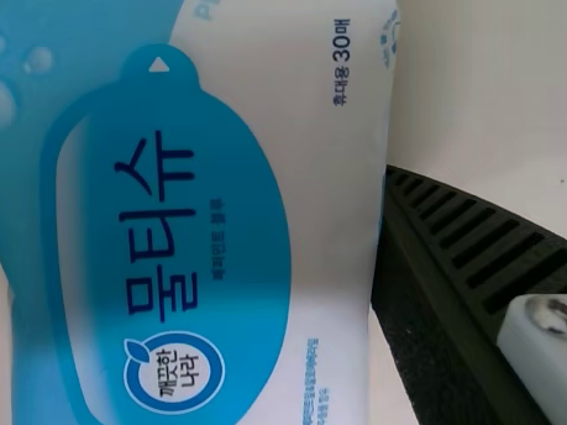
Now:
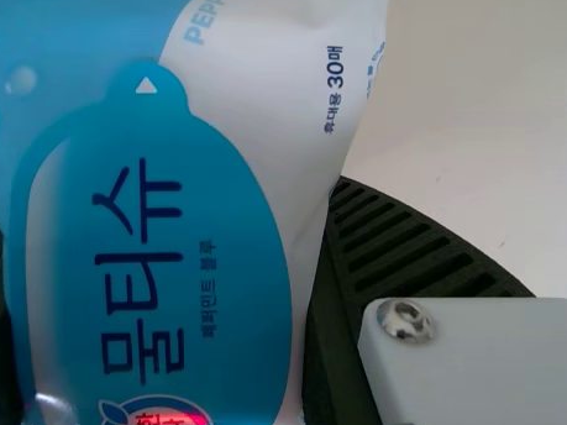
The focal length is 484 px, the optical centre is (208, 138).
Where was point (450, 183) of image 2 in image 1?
[566, 190]
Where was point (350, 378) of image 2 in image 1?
on the gripper
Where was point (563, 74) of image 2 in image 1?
out of view
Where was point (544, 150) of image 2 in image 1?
out of view
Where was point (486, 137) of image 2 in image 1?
out of view
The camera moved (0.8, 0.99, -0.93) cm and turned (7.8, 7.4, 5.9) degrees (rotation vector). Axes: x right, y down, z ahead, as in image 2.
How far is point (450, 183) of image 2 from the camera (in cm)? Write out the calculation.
Same point in image 1: (566, 190)
Lens distortion: small
Without the rotation = (566, 190) rotated by (-7.8, -7.4, -5.9) degrees = (489, 219)
Shift in x = 489 - 450 = 39 px
Pixels from centre = 489 - 208 = 281 px
Depth = (focal length · move right - pixels from centre · move ahead) / shift = (484 · 0.8 - 281 · (-0.93)) / 39 = (387.2 - (-261.33)) / 39 = 648.53 / 39 = 16.6 cm
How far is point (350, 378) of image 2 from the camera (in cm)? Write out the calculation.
Same point in image 1: it moves with the camera, so can't triangulate
Estimated depth ≈ 6.4 cm
